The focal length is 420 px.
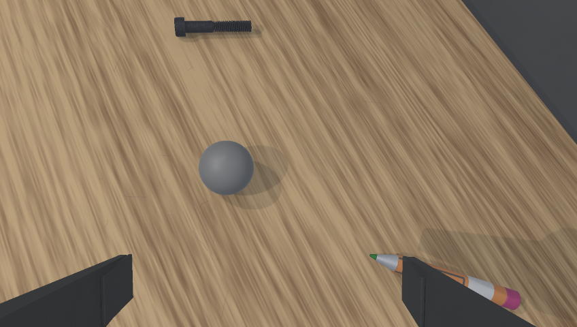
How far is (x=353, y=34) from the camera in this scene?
1.512ft

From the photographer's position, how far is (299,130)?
40.1 cm

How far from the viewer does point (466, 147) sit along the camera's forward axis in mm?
424

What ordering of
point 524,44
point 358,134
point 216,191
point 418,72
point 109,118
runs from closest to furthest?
1. point 216,191
2. point 109,118
3. point 358,134
4. point 418,72
5. point 524,44

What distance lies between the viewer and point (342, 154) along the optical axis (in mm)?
398

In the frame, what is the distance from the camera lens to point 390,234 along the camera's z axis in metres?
0.37

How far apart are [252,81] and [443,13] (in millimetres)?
255

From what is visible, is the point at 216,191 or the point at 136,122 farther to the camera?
the point at 136,122

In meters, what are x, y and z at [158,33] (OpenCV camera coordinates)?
(-0.131, -0.131, 0.420)

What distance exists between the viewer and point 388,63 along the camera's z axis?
45.2 cm

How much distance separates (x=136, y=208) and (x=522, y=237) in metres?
0.35

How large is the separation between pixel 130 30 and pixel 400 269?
0.34 m

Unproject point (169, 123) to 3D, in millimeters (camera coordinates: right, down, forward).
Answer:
(-109, -37, 382)

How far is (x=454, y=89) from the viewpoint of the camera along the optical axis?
1.484 ft

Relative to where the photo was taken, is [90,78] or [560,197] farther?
[560,197]

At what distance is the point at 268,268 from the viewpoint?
34.4 cm

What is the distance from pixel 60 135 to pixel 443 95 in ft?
1.23
